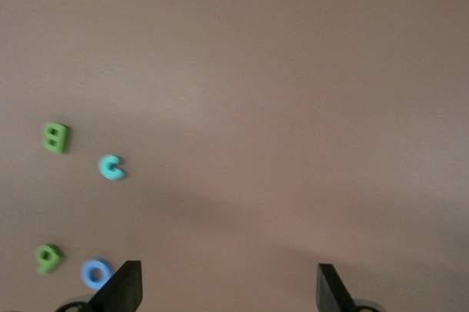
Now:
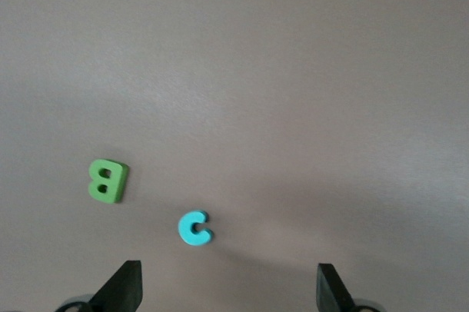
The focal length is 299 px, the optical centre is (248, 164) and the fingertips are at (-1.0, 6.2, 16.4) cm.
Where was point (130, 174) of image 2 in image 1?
[72, 134]
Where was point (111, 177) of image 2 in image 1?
[58, 135]
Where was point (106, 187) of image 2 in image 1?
[54, 141]
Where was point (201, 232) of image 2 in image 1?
[116, 170]
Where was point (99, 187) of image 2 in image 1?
[49, 141]
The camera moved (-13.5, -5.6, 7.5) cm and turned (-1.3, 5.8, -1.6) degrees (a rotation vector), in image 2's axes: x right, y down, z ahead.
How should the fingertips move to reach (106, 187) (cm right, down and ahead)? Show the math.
Same point in image 1: (54, 141)
Lens distortion: small
With the camera's turn undone = (54, 141) rotated by (1.3, -5.8, 1.6) degrees = (8, 126)
Shift in x = 8 - 106 = -98 px
Pixels from centre = 8 - 248 = -240 px
Depth = (focal length × move right - pixels from centre × move ahead) / shift = (299 × (-13.5) - (-240) × 7.5) / (-98) = (-4036.5 - (-1800)) / (-98) = -2236.5 / (-98) = 22.8 cm
Right of the camera = (x - centre x) × depth / focal length = (106 - 248) × 22.8 / 299 = -10.8 cm
Down from the camera = (y - centre y) × depth / focal length = (187 - 164) × 22.8 / 299 = 1.8 cm
Offset = (right, down, depth) - fingertips = (-10.8, 1.8, 22.8) - (-1.0, 6.2, 16.4) = (-9.8, -4.4, 6.4) cm
Between the fingers? no
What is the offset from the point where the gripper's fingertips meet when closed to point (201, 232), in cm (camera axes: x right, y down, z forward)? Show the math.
Same point in image 1: (116, 170)
Lens distortion: small
With the camera's turn undone = (116, 170) rotated by (1.3, -5.8, 1.6) degrees = (78, 159)
Shift in x = 78 - 201 = -123 px
Pixels from centre = 78 - 248 = -170 px
Depth = (focal length × move right - pixels from centre × move ahead) / shift = (299 × (-13.5) - (-170) × 7.5) / (-123) = (-4036.5 - (-1275)) / (-123) = -2761.5 / (-123) = 22.5 cm
Right of the camera = (x - centre x) × depth / focal length = (201 - 248) × 22.5 / 299 = -3.5 cm
Down from the camera = (y - centre y) × depth / focal length = (232 - 164) × 22.5 / 299 = 5.1 cm
Offset = (right, down, depth) - fingertips = (-3.5, 5.1, 22.5) - (-1.0, 6.2, 16.4) = (-2.5, -1.1, 6.1) cm
Between the fingers? no
